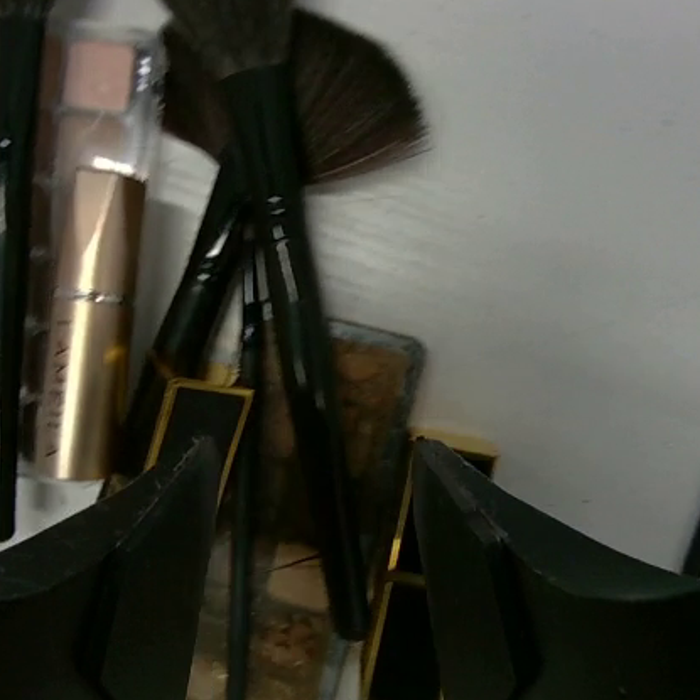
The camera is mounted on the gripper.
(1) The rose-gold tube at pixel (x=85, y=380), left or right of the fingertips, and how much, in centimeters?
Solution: 5.9 cm left
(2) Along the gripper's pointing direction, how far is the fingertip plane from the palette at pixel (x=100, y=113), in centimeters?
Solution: Approximately 9.4 cm
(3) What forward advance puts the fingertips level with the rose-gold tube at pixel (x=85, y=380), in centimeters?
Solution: Approximately 2.6 cm
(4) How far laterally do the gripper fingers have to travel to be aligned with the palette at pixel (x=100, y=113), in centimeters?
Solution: 6.1 cm left
